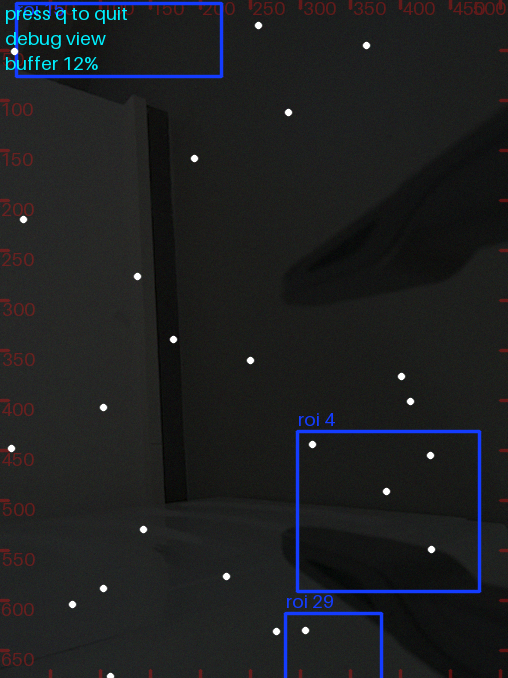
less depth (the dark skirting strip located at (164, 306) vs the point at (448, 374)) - The point at (448, 374)
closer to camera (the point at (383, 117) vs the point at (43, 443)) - The point at (383, 117)
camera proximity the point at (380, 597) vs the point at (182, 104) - The point at (380, 597)
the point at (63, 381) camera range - 86.7 cm
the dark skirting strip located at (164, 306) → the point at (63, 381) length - 22.0 cm
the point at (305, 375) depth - 77.1 cm
